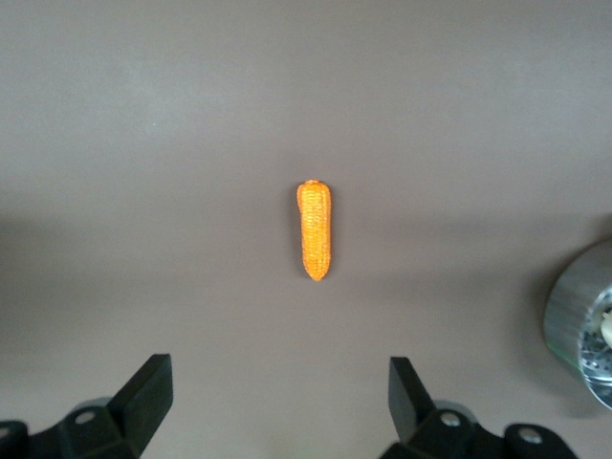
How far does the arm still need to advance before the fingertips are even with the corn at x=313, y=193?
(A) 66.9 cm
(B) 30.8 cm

B

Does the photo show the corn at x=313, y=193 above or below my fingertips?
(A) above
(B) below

A

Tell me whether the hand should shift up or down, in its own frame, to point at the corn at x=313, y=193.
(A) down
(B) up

B

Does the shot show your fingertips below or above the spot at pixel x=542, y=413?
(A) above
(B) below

A

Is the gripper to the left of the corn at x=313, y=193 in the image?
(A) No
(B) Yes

B

